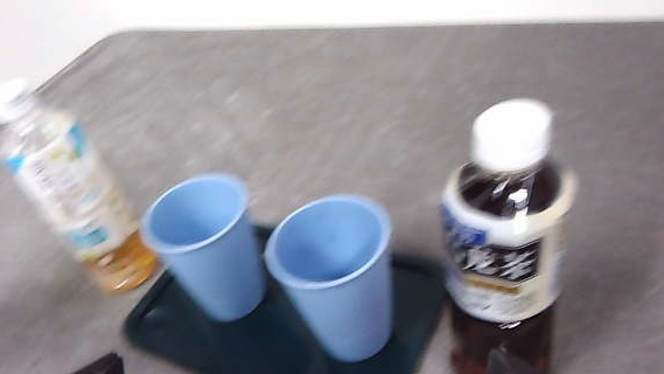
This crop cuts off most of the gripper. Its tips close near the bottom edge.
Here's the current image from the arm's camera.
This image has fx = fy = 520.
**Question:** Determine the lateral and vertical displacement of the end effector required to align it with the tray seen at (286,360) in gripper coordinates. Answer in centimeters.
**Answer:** The in-plane displacement from the gripper axis to the tray seen at (286,360) amounts to 1.6 cm left and 17.3 cm down.

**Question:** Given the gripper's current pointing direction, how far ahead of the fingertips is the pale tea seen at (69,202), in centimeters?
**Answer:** 32.9 cm forward.

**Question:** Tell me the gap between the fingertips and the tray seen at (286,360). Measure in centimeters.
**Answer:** I'd put it at 31.2 cm.

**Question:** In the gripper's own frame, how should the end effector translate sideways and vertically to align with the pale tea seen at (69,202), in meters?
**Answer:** To center the pale tea seen at (69,202) on the tool axis, the gripper moves 0.202 m left and 0.061 m down.

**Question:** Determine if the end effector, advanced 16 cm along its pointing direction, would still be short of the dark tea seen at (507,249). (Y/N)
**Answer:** N

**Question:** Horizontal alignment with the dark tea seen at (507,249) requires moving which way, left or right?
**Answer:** Right, as far as I can tell.

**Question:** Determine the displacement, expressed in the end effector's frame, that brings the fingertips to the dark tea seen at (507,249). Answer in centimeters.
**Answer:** The gripper should go 9.5 cm right, 2.2 cm down and 12.8 cm forward.

